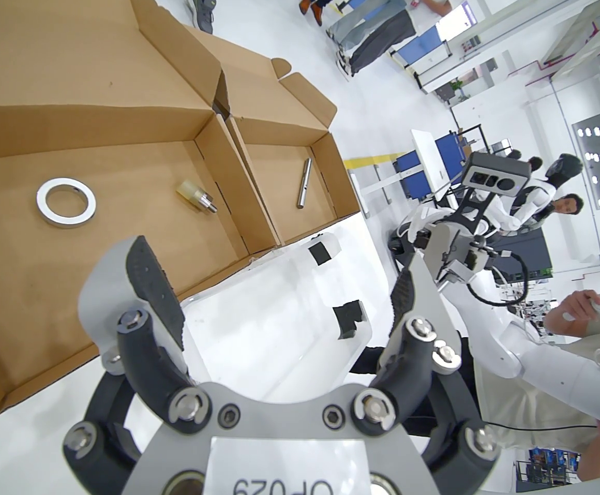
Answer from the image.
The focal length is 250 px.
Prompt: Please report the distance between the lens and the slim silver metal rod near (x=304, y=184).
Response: 54.5 centimetres

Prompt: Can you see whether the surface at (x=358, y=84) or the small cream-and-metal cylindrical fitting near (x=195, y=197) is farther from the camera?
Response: the surface at (x=358, y=84)

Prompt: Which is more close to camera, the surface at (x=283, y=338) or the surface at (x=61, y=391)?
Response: the surface at (x=61, y=391)

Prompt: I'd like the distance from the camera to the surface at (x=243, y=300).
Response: 36.7 centimetres

